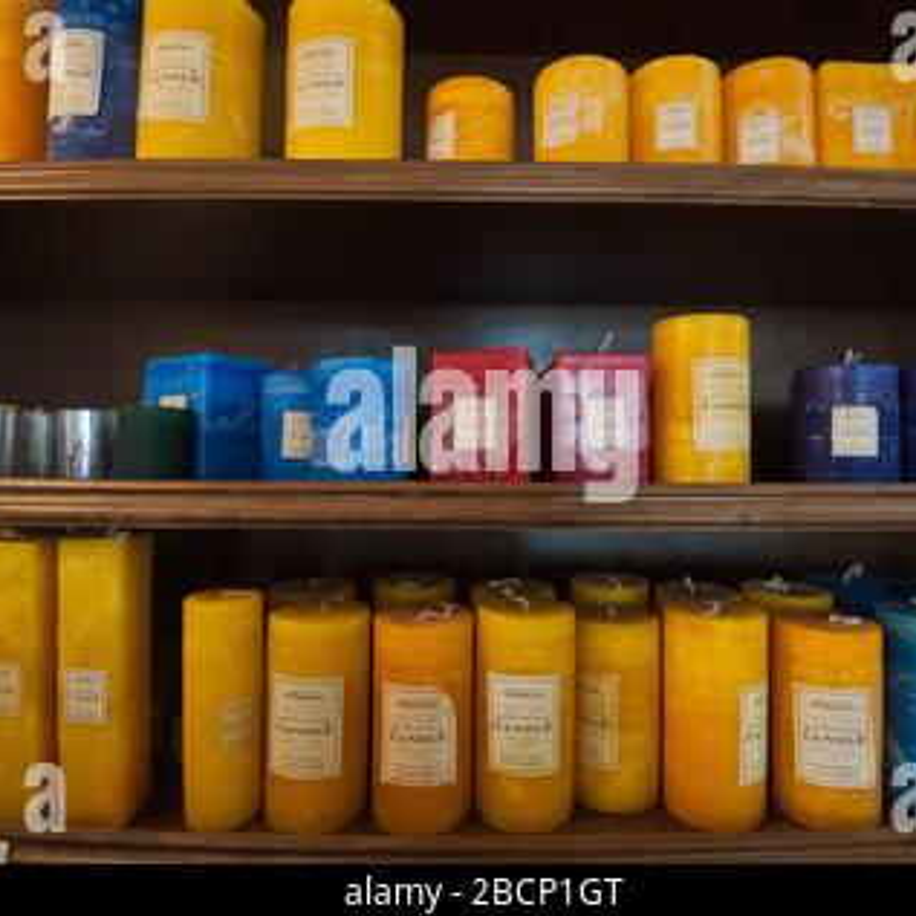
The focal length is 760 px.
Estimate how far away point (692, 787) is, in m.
0.53
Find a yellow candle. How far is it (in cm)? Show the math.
Position in the image: (105, 677)
Endpoints: (105, 538), (105, 827)
Apparent size = 827 - 538 = 289 px
Actual size: about 19.7 cm
Depth = focal length * actual size / apparent size = 760 * 19.7 / 289 = 51.8 cm
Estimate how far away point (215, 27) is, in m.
0.53
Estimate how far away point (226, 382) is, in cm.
55.5
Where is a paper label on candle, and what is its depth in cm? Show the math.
Position in the image: (524, 723)
Endpoints: (524, 677), (527, 775)
Apparent size = sqrt((527 - 524)^2 + (775 - 677)^2) = 98 px
Actual size: about 6.7 cm
Depth = focal length * actual size / apparent size = 760 * 6.7 / 98 = 52.0 cm
